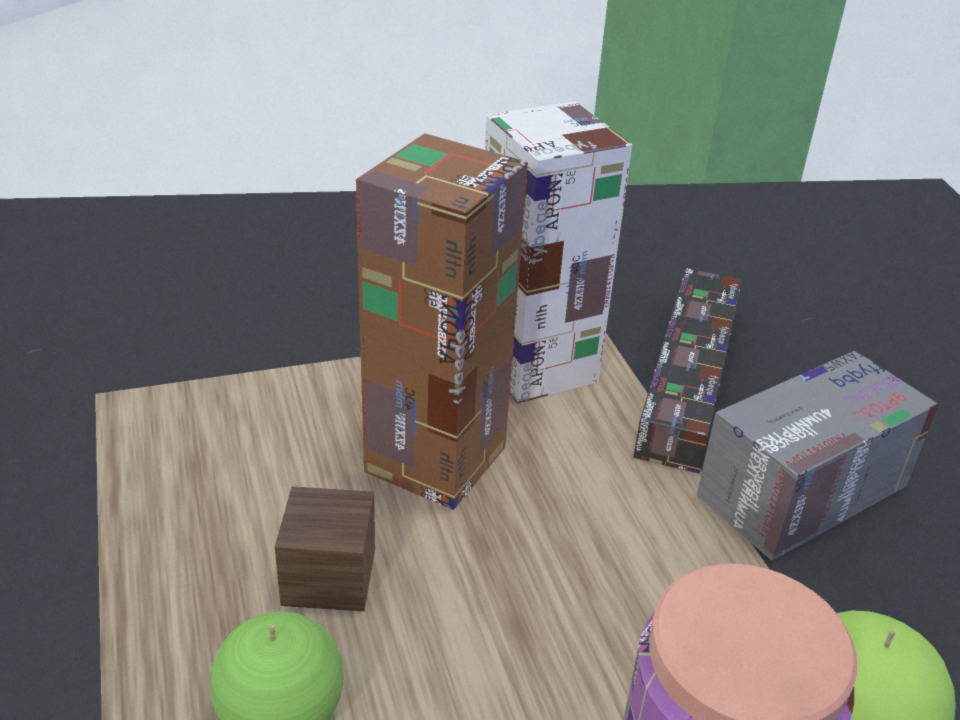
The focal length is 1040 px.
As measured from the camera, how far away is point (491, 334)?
2.070 feet

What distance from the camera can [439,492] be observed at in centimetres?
66.9

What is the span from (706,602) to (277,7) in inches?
145.61

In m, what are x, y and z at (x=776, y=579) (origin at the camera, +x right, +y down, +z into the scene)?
(0.124, 0.092, 0.435)

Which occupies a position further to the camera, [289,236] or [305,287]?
[289,236]

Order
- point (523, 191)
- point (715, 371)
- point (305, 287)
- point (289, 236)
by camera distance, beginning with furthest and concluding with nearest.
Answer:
point (289, 236), point (305, 287), point (715, 371), point (523, 191)

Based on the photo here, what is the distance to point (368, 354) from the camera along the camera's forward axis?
63.5cm

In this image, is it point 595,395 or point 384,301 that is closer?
point 384,301

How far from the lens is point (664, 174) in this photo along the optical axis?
69.80 inches

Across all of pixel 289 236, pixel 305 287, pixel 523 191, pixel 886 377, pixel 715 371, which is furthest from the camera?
pixel 289 236

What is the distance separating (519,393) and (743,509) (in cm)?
18.4

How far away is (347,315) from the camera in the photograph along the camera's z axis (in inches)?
33.35

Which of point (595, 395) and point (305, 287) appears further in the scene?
point (305, 287)

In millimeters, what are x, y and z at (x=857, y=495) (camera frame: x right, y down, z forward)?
(243, 87, 670)

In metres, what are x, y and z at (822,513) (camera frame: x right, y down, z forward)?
(0.215, 0.096, 0.654)

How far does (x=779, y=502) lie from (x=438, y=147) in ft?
0.961

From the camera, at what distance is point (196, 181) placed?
8.684ft

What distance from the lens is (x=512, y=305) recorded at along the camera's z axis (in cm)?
64.7

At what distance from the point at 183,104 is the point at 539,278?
8.494 ft

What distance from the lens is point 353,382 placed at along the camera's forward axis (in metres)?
0.775

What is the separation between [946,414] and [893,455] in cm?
13.8

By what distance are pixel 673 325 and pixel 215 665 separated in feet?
1.415

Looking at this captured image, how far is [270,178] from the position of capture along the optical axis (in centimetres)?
267.9
